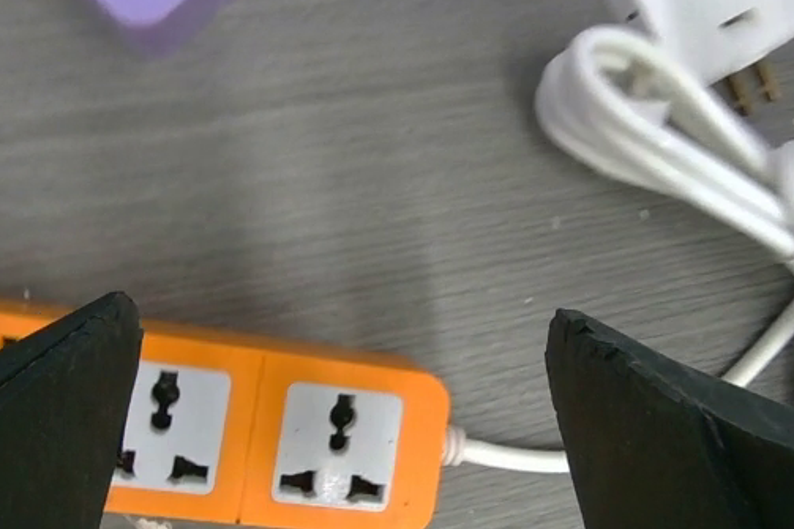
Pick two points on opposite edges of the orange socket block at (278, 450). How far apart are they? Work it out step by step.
True span ≈ 5.0 cm
Edge pixels: (268, 526), (294, 343)
Apparent span = √((294 − 268)² + (526 − 343)²) = 185 px
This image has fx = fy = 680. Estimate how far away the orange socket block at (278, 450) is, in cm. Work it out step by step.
Depth = focal length × true span ÷ apparent span = 680 × 5.0 ÷ 185 = 18.4 cm
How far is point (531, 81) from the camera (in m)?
0.239
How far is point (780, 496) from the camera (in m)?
0.069
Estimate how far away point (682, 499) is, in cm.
8.9
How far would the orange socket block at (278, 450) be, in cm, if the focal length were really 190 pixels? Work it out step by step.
Depth = focal length × true span ÷ apparent span = 190 × 5.0 ÷ 185 = 5.1 cm
